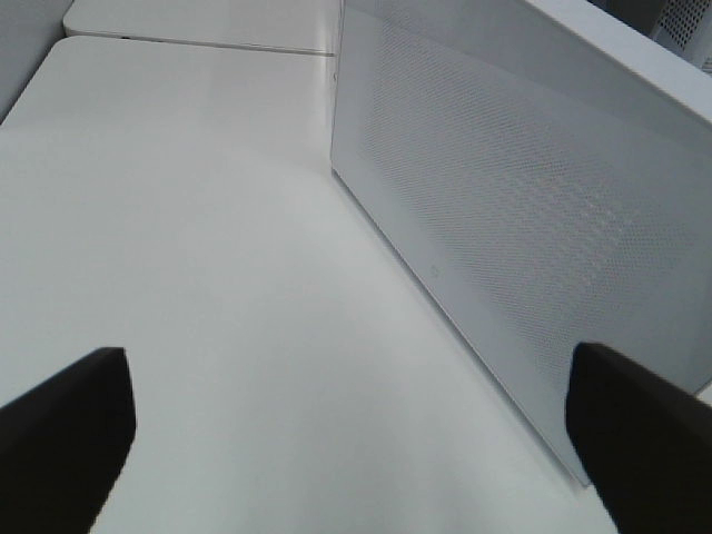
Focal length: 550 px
1. Can you tell how far pixel 356,124 is from the camera, in cm? Just the number.
45.7
2. Are the camera and pixel 299,237 separated by more than 60 cm? Yes or no?
no
3. What's the 3D distance pixel 210,209 to pixel 299,237, in cm? Just the number.
8.5
4. Estimate the depth separation of pixel 210,209 relative to pixel 615,118. (Unit: cm) Just the number.
24.5
